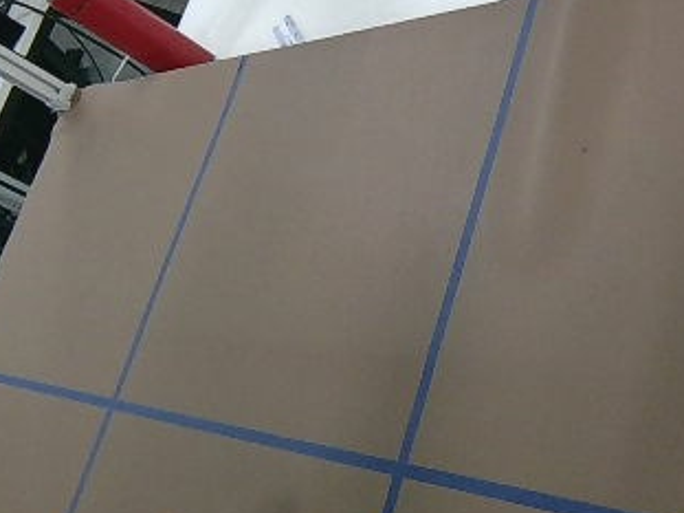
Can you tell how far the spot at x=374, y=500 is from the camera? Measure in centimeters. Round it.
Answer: 73 cm.
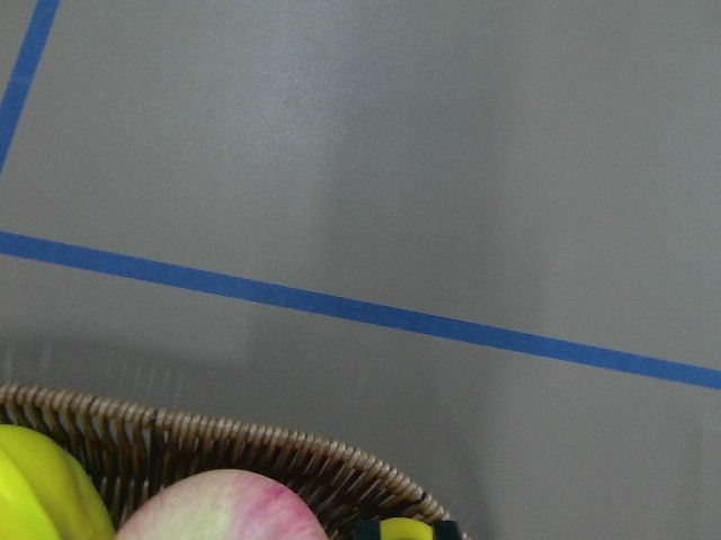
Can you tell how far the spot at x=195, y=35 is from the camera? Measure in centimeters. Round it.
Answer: 27 cm.
